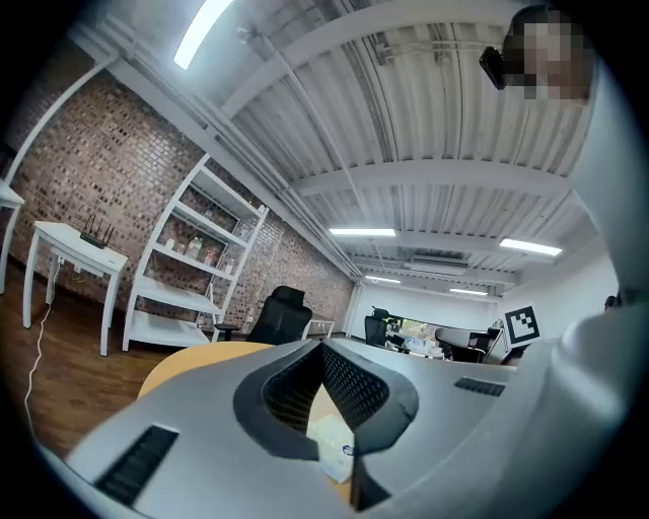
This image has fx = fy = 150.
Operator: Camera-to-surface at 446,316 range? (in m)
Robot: 4.19 m.
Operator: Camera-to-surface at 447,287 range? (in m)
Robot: 4.26 m.
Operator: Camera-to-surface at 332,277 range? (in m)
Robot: 4.83 m.
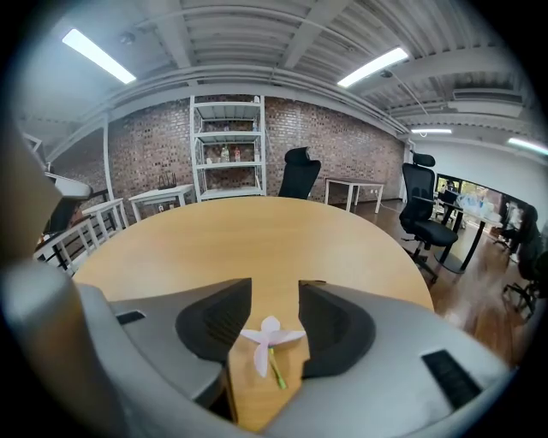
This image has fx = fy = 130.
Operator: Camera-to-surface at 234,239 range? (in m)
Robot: 0.36 m.
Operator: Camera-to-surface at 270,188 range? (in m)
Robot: 2.53 m.
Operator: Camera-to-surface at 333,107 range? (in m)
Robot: 2.21 m.
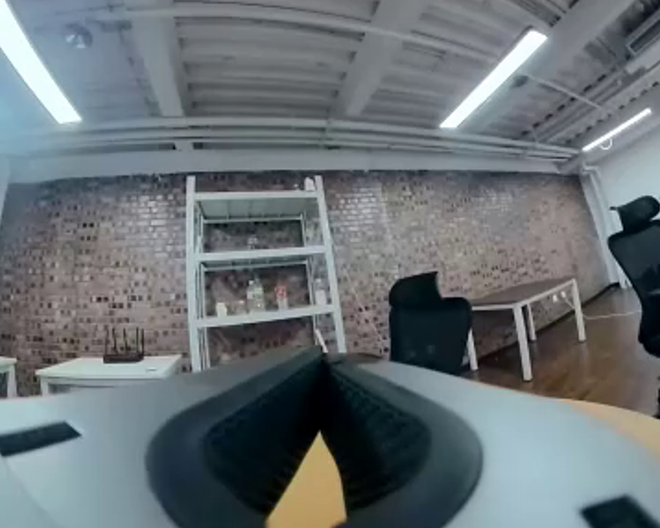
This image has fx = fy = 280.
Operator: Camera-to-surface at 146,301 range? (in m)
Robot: 2.12 m.
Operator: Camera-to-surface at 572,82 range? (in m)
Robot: 2.31 m.
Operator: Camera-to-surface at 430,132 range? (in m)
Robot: 2.58 m.
